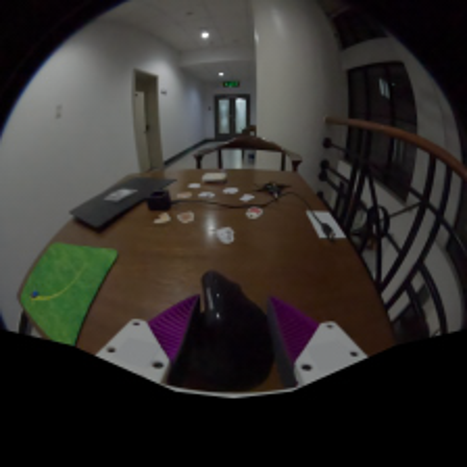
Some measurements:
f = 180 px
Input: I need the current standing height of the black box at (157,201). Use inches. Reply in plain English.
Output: The black box at (157,201) stands 1.4 inches high.
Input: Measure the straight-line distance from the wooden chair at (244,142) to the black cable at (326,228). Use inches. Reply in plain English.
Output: Between the wooden chair at (244,142) and the black cable at (326,228), the distance is 41.2 inches.
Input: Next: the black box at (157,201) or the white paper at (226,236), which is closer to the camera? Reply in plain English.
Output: The nearer to the camera, of the black box at (157,201) and the white paper at (226,236), is the white paper.
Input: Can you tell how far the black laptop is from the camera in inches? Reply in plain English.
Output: In camera coordinates, the black laptop has a depth of 15.7 inches.
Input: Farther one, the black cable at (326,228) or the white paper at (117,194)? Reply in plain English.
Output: In this photo, of the black cable at (326,228) and the white paper at (117,194), the more distant one is the white paper.
